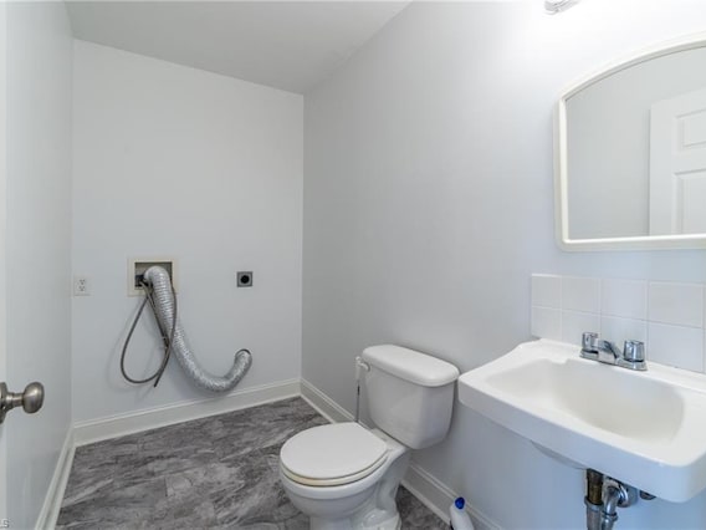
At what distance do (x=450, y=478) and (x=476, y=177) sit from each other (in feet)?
4.36

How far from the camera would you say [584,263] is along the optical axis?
1111mm

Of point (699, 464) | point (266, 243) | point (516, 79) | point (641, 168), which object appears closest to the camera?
point (699, 464)

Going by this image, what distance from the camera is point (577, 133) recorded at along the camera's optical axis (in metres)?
1.13

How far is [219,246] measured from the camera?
2.49m

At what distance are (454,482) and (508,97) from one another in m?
1.62

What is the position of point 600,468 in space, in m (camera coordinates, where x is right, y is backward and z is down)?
(0.50, -0.71, 0.41)

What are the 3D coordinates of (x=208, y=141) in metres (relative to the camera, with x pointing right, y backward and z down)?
(-1.01, -2.43, -0.87)

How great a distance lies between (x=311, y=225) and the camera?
8.80 feet

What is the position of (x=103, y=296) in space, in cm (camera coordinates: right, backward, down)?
(-154, -215, 20)

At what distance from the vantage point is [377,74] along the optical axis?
1980 mm

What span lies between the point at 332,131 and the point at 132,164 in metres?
1.31

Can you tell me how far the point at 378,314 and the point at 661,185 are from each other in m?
1.34

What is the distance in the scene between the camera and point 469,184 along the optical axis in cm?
147

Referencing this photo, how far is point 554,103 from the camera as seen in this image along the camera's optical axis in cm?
117

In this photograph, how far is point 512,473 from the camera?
4.28ft

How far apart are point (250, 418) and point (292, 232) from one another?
55.5 inches

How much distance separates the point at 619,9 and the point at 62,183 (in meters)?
2.45

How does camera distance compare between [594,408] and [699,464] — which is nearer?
[699,464]

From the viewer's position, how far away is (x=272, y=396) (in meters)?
2.72

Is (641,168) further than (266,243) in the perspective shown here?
No

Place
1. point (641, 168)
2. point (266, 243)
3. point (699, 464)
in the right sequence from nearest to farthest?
point (699, 464) → point (641, 168) → point (266, 243)

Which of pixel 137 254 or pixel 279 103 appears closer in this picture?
pixel 137 254
